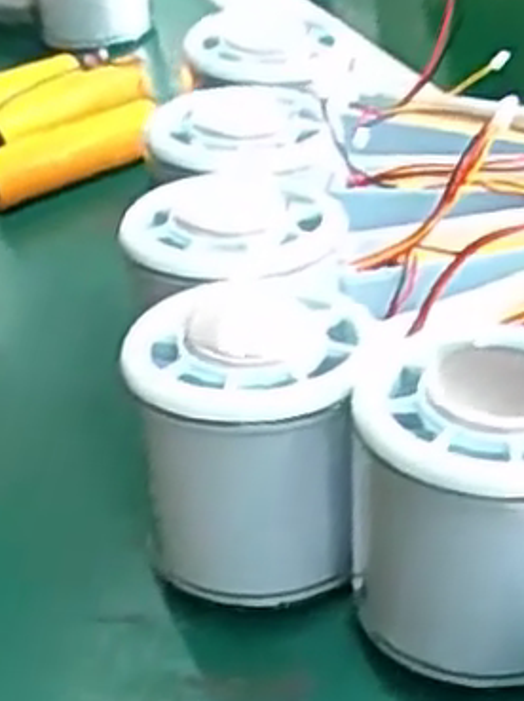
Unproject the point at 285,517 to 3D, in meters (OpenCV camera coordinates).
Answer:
(0.005, 0.037, 0.283)

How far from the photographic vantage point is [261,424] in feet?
0.866

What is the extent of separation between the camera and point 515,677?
0.844 ft

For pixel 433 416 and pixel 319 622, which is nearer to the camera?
pixel 433 416

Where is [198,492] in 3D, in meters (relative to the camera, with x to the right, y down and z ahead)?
(-0.014, 0.031, 0.278)

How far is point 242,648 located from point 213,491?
40 millimetres

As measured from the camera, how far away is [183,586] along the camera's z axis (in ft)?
0.975

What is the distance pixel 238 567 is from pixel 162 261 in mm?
79

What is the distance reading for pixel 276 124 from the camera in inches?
15.12

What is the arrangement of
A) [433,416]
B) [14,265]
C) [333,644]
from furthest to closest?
[14,265], [333,644], [433,416]

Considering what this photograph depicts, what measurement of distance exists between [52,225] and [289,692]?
0.799ft

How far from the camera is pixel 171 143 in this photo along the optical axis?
374mm

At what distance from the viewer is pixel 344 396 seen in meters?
0.267

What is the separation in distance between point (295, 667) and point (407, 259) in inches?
4.65

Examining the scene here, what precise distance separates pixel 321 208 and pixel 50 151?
19.2 centimetres

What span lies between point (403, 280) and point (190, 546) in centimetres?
9.8

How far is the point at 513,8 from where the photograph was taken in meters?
0.922

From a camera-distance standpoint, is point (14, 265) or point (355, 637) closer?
point (355, 637)

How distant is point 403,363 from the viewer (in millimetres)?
269

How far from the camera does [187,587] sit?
0.296 m

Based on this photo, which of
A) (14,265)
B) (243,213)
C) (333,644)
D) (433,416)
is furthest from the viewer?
(14,265)

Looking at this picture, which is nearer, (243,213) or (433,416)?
(433,416)

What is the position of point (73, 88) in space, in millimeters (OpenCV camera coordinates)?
(-75, -105, 532)
